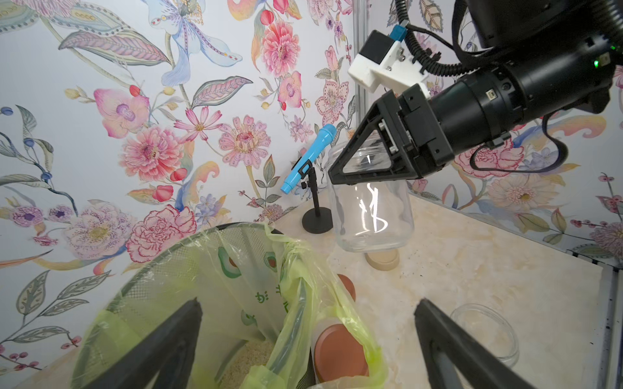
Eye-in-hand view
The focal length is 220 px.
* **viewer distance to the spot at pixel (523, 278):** 47.8cm
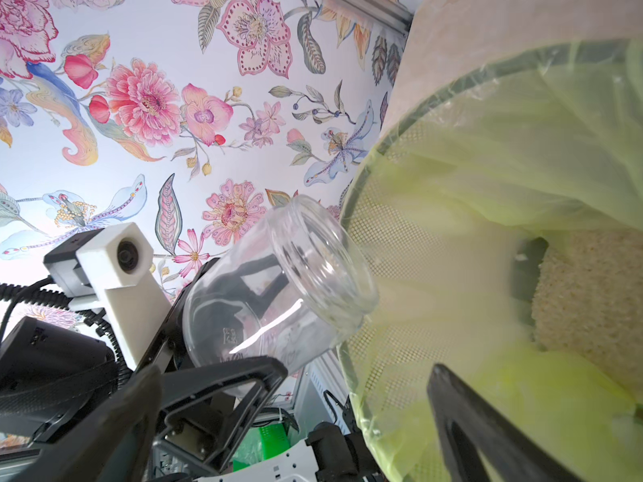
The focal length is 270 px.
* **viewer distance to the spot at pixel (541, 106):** 15.0cm
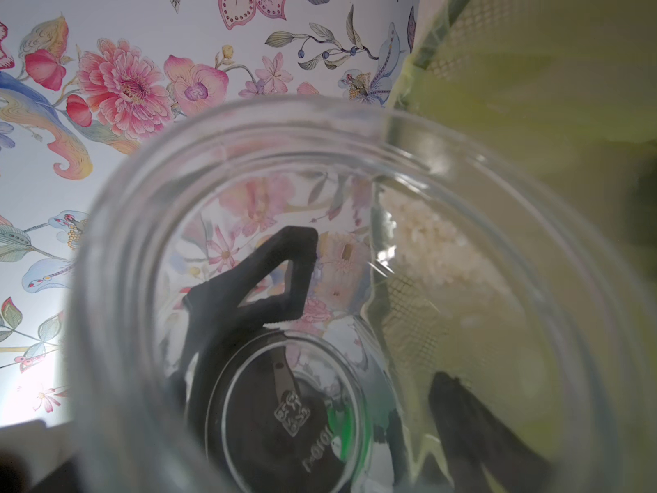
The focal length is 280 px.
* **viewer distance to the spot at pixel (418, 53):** 13.0cm
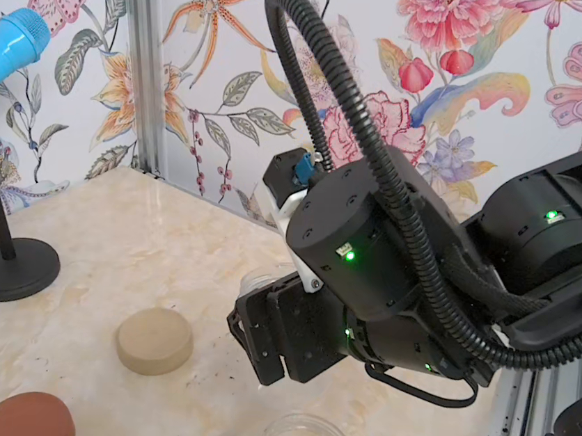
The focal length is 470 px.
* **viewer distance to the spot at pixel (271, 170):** 33.9cm
